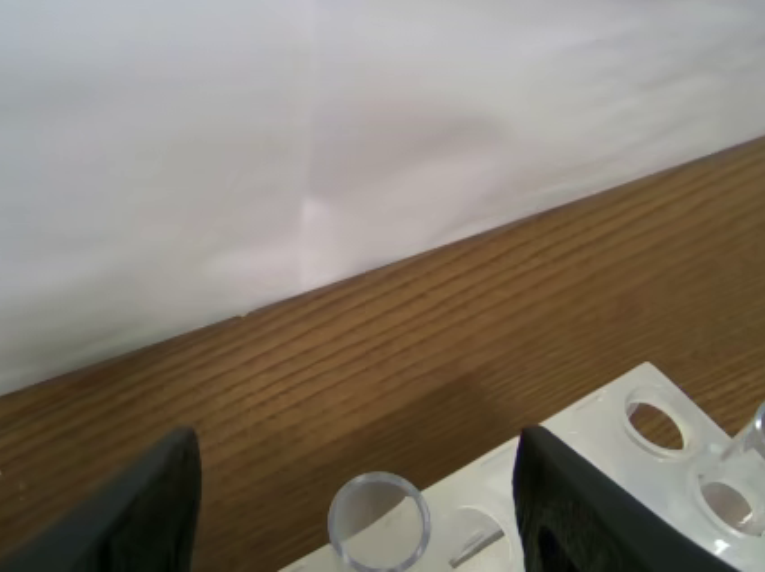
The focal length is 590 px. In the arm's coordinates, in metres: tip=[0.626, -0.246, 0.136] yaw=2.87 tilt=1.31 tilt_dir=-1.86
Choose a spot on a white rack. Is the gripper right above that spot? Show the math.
White rack: at (603, 425)
Going straight down, the gripper lands: below the picture
Gap right in the picture ≈ 0.064 m
Gap up in the picture ≈ 0.039 m
Picture right, in the arm's axes = (cos(yaw), sin(yaw)) = (cos(2.87), sin(2.87)) = (-0.963, 0.268)
Picture up, in the arm's axes = (-sin(yaw), cos(yaw)) = (-0.268, -0.963)
Move = gap right × picture right + gap up × picture up = 0.064 × (-0.963, 0.268) + 0.039 × (-0.268, -0.963) = (-0.072, -0.020) m
Goal = tip + move = (0.626, -0.246) + (-0.072, -0.020) = (0.554, -0.266) m
Length of the move = √((-0.072)² + (-0.020)²) = 0.075 m
Lined up (within 0.02 m)? 0.075 ≥ 0.02, so no
